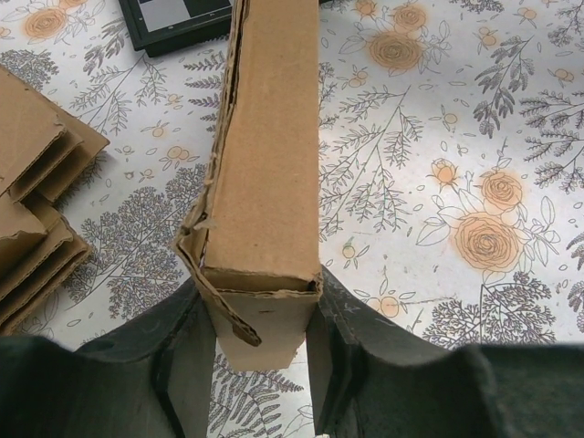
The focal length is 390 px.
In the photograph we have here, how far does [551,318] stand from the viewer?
0.777 feet

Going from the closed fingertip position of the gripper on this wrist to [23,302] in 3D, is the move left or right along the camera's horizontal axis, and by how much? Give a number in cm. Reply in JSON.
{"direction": "left", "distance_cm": 13.3}

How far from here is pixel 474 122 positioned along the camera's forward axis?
0.967ft

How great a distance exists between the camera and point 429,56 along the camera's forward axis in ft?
1.057

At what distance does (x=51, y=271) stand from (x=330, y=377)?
18.1cm

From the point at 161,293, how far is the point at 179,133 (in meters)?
0.122

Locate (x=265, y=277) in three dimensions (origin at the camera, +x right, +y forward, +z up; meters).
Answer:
(-0.007, 0.096, -0.014)

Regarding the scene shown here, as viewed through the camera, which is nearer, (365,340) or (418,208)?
(365,340)

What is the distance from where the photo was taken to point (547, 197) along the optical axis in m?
0.269

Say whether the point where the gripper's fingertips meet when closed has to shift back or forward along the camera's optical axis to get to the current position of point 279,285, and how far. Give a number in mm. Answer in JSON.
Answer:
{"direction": "back", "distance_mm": 49}

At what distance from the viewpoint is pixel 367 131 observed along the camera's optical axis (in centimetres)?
29.3

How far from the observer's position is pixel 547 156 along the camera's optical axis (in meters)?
0.282

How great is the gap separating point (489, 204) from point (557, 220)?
4.3cm

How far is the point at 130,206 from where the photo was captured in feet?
0.885

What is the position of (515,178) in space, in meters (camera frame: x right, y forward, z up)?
(0.153, 0.275, 0.028)

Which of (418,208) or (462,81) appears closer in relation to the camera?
(418,208)

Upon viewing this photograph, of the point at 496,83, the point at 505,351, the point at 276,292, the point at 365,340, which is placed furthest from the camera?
the point at 496,83

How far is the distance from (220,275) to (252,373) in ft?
0.494

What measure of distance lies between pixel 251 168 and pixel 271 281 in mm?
33

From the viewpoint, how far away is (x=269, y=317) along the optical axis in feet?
0.374

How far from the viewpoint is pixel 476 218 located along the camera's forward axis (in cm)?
26.3

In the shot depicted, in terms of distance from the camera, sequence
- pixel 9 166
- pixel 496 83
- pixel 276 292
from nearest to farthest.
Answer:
pixel 276 292
pixel 9 166
pixel 496 83

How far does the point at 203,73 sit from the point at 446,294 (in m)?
0.247

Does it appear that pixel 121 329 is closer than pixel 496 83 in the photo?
Yes

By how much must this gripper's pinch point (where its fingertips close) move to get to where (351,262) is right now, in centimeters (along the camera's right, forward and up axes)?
(4.7, 10.3, -0.7)

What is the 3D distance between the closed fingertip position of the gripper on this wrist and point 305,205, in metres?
0.050

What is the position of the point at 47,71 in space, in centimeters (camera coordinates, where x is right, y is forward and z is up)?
(-20.9, 32.3, 12.6)
